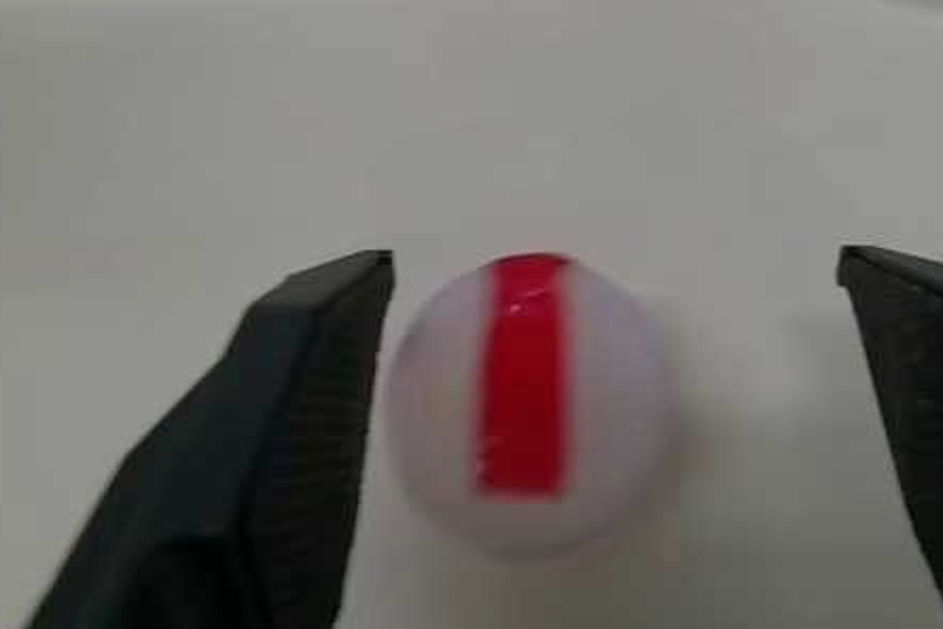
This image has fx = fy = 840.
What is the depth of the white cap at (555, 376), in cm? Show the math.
Actual size ≈ 3.4 cm
Edges: (443, 526), (620, 291)
Apparent size = √((620 − 443)² + (526 − 291)²) = 294 px
Distance from the camera = focal length × actual size / apparent size = 840 × 3.4 / 294 = 9.7 cm
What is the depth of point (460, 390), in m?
0.09
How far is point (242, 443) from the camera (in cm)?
6.2
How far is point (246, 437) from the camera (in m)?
0.06
